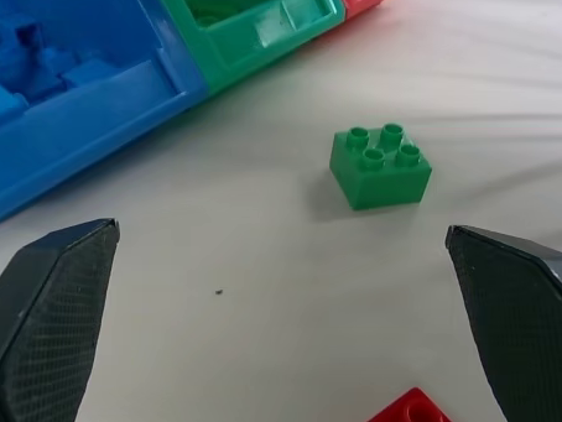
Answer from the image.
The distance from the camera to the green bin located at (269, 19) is 10 in.
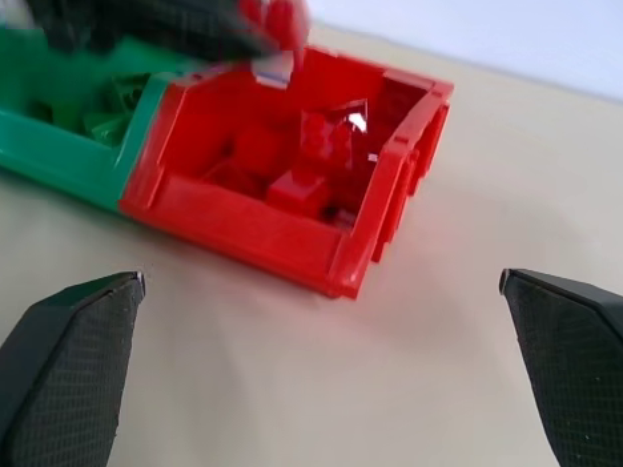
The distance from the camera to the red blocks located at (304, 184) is 10 in.
